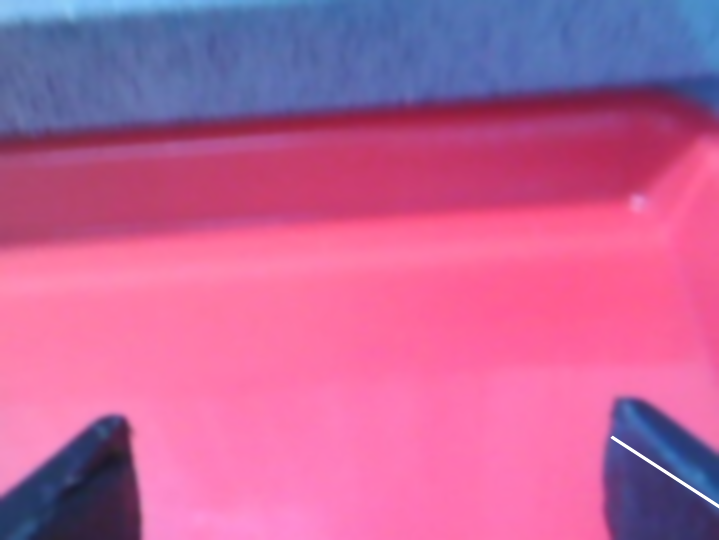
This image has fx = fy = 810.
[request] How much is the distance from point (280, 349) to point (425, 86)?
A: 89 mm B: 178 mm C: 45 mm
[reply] A: 89 mm
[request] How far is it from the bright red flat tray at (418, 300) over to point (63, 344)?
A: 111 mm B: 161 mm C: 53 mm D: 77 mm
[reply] A: 111 mm
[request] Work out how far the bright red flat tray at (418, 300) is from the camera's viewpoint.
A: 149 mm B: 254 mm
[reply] B: 254 mm
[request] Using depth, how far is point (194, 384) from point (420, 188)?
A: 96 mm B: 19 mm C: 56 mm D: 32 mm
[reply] A: 96 mm
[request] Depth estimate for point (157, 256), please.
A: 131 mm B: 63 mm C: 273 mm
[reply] C: 273 mm
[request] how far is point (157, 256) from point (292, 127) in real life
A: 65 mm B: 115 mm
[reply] A: 65 mm
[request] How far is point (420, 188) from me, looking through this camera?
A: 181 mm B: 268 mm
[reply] B: 268 mm
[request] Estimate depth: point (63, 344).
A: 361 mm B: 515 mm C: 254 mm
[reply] C: 254 mm
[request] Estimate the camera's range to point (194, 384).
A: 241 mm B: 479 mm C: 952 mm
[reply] A: 241 mm
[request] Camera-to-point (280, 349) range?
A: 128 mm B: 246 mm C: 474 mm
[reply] B: 246 mm
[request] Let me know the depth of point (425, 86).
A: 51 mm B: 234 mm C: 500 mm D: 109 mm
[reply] B: 234 mm
